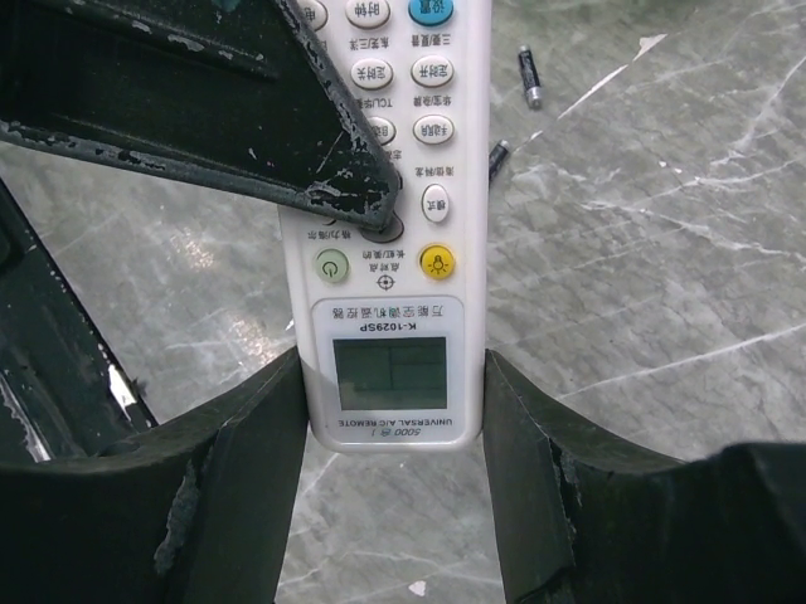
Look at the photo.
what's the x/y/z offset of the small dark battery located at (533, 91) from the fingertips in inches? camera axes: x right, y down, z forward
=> (3.4, -6.3, 7.2)
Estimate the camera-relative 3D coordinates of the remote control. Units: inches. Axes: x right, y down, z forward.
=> (-0.2, 0.0, 4.8)
